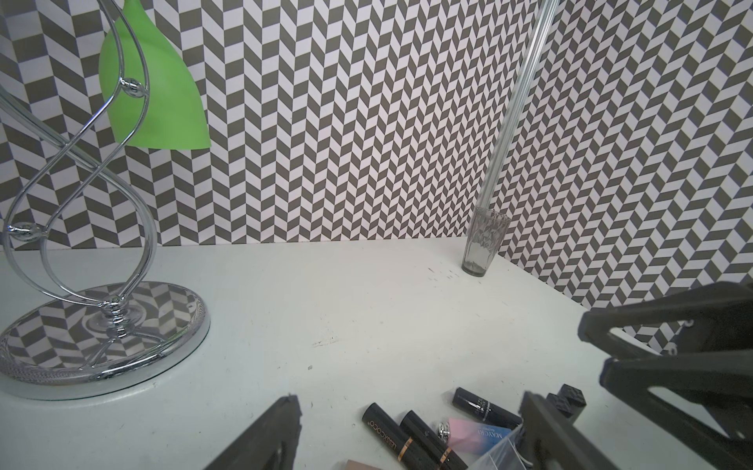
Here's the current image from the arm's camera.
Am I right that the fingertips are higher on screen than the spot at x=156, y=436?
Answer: yes
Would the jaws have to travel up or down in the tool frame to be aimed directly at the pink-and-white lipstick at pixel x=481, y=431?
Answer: down
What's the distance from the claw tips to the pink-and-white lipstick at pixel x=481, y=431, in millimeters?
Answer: 228 millimeters
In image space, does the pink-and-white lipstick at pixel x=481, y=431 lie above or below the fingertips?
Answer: below
